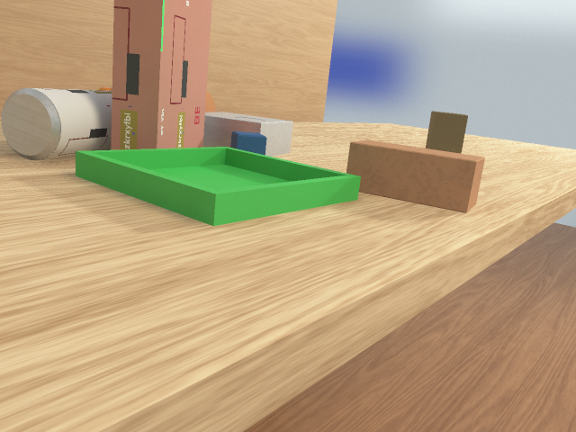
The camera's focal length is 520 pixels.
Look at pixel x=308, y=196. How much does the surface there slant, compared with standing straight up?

0°.

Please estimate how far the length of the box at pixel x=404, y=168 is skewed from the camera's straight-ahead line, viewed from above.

63°.

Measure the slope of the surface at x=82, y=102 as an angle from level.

45°.

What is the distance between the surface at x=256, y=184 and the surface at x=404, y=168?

11cm.

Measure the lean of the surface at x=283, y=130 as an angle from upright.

0°.

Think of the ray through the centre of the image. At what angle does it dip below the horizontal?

14°.

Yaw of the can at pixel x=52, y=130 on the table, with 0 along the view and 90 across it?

15°.

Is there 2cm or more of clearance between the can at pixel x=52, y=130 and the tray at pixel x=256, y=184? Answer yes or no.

Yes.

